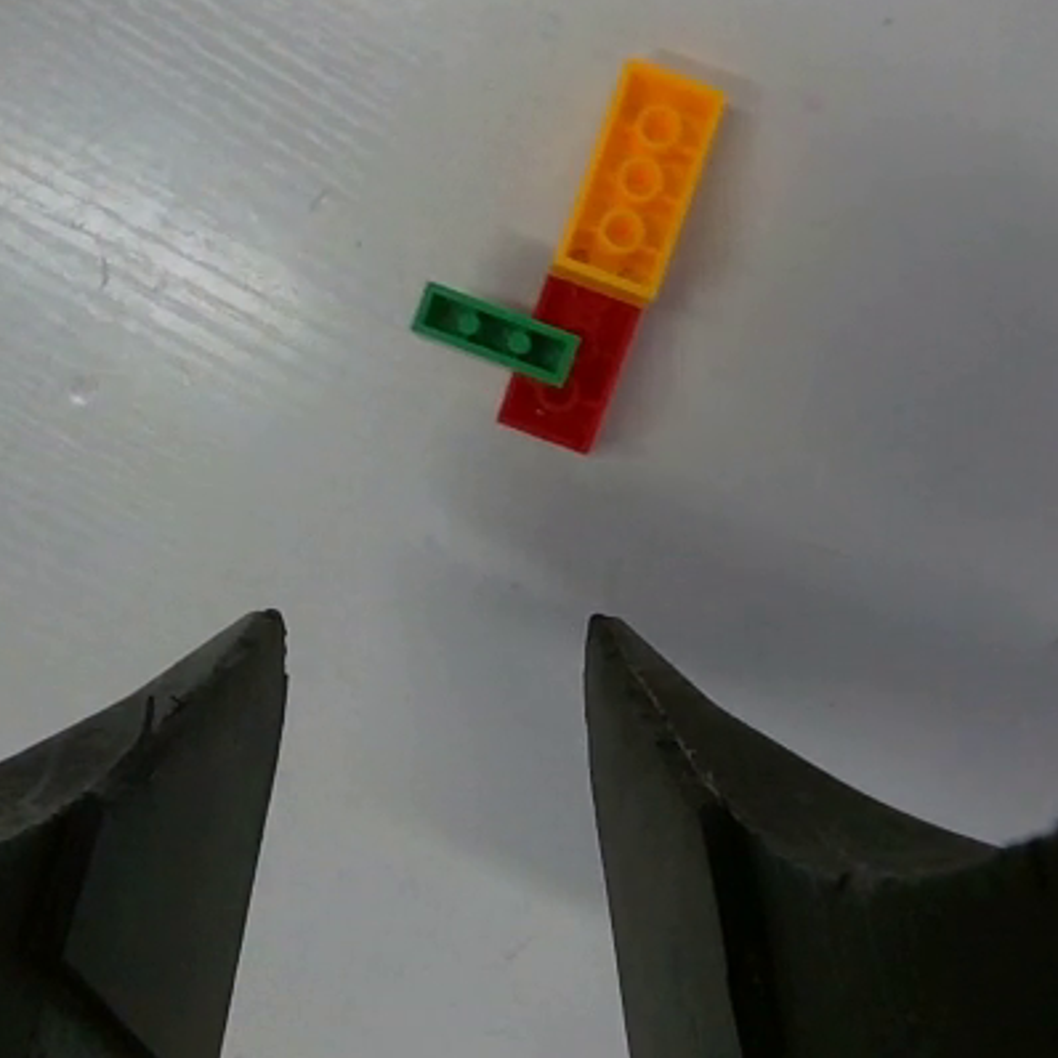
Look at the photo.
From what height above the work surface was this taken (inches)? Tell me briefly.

The lens's height over the work surface is 6.9 inches.

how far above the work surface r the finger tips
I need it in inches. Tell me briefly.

The fingertips are 1.8 inches off the work surface.

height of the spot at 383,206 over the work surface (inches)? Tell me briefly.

The spot at 383,206 is 0.0 inches above the work surface.

